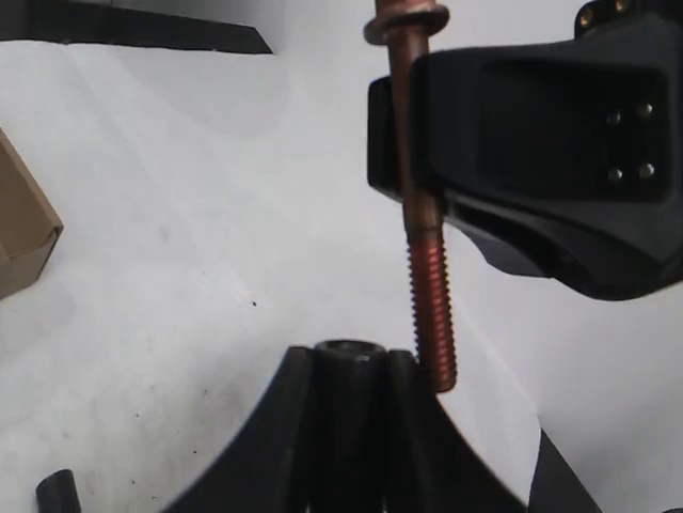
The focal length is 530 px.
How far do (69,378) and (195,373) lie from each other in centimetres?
7.0

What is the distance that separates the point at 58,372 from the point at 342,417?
0.22 m

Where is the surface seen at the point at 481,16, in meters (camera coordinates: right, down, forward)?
(0.144, -0.224, 0.547)

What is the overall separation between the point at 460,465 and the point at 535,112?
8.1cm

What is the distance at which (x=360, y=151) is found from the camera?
666 millimetres

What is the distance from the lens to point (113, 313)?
1.011 ft

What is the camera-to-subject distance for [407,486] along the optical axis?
0.283 ft

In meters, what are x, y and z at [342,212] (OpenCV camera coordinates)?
(0.000, -0.023, 0.553)

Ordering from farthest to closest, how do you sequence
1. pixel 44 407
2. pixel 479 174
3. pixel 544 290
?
1. pixel 544 290
2. pixel 44 407
3. pixel 479 174

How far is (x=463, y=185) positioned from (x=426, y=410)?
0.171ft

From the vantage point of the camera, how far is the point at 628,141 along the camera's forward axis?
12.6 centimetres

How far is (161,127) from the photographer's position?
1.487 feet

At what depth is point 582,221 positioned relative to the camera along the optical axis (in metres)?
0.13

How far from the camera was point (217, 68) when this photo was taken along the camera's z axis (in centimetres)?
58.9

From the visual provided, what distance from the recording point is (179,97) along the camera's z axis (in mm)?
503

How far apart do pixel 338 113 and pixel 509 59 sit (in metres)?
0.56

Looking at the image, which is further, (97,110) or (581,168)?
(97,110)

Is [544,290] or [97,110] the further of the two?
[544,290]

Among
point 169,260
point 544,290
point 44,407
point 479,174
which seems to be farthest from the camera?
point 544,290

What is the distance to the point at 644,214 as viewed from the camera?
0.13 m

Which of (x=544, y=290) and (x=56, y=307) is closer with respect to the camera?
(x=56, y=307)

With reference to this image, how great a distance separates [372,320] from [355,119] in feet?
0.96

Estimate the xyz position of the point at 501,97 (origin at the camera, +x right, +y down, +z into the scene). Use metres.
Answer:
(0.036, -0.031, 0.121)
